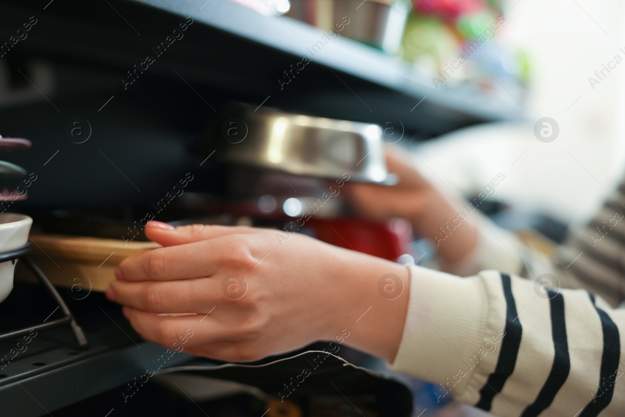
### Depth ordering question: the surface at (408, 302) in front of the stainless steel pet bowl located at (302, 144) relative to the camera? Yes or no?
yes

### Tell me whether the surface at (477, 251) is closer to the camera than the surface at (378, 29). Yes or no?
no

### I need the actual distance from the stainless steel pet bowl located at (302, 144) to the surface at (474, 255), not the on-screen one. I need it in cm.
33.6 cm

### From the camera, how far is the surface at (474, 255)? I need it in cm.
65.6 cm

